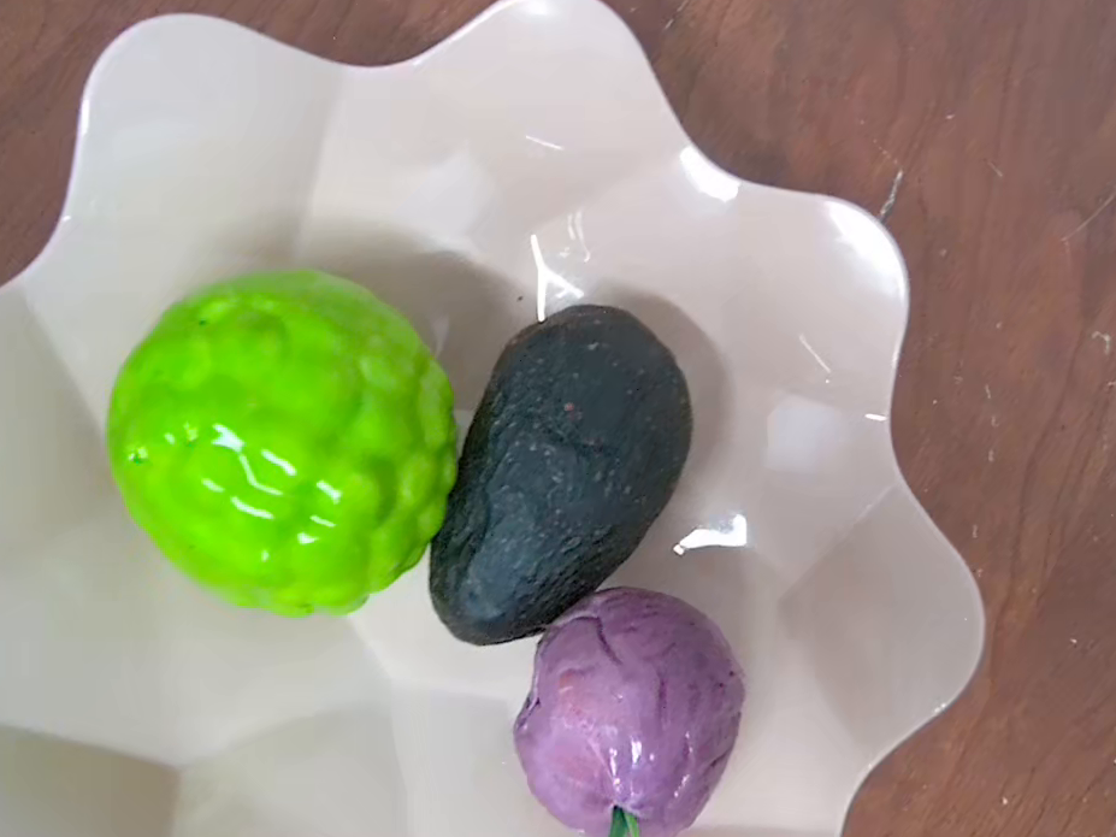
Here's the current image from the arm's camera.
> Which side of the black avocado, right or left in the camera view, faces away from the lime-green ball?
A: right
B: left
A
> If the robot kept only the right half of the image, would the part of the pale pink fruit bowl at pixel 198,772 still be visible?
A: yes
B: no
B
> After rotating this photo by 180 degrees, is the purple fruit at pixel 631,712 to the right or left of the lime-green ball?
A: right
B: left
B
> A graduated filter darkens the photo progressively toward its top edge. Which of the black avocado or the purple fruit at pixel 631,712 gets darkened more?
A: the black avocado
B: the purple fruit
A
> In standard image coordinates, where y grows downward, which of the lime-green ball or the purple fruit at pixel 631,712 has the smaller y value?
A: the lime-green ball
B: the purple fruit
A
